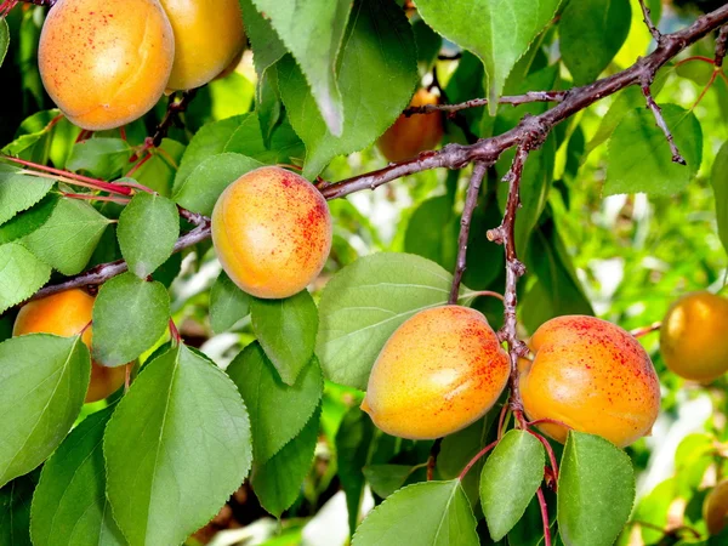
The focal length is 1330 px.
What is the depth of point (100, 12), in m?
0.390
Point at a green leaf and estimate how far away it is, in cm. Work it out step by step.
Position in the image: (373, 310)
Endpoints: (322, 365), (424, 259)
Apparent span = √((424 - 322)² + (365 - 259)²) = 147 px
Physical span ≈ 5.1 cm
Depth = focal length × physical span / apparent span = 1330 × 5.1 / 147 = 46.1 cm
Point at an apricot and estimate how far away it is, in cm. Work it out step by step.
Position in the image: (437, 374)
Endpoints: (374, 422), (492, 330)
Apparent span = √((492 - 374)² + (422 - 330)²) = 150 px
Physical span ≈ 4.5 cm
Depth = focal length × physical span / apparent span = 1330 × 4.5 / 150 = 39.9 cm
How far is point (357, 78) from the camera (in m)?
0.409
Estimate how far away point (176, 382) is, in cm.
40.3
